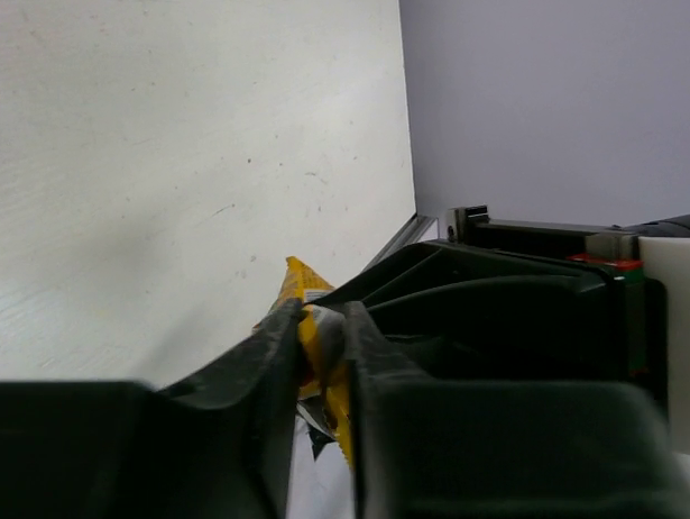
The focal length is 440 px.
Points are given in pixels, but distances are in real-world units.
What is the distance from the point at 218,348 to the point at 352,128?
0.862 ft

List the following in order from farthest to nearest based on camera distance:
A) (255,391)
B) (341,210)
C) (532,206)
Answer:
(532,206), (341,210), (255,391)

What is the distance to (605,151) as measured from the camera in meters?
0.549

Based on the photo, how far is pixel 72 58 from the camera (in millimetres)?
216

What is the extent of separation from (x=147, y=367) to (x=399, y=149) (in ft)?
1.338

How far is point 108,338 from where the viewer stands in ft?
0.828

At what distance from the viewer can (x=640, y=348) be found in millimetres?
115

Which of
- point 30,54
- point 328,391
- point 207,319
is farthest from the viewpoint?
point 207,319

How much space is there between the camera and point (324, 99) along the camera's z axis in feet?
1.346

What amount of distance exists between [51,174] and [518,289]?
0.724ft

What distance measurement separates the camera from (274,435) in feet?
0.346

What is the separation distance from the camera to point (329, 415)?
13.6 centimetres

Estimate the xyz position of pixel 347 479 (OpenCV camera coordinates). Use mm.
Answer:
(3, 289, 578)

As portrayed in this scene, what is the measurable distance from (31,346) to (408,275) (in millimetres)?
191

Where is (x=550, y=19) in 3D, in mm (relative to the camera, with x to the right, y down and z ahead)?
(237, -276, 505)

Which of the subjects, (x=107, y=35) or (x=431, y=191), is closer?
(x=107, y=35)

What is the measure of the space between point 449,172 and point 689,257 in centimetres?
57.0

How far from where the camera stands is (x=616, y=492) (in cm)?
2.9

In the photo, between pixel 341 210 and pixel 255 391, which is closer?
pixel 255 391

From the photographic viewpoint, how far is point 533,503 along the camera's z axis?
0.029 metres

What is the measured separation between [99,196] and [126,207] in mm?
17

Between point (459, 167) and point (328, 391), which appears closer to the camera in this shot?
point (328, 391)

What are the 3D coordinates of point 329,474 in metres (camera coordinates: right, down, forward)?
(-0.019, 0.259, 0.529)
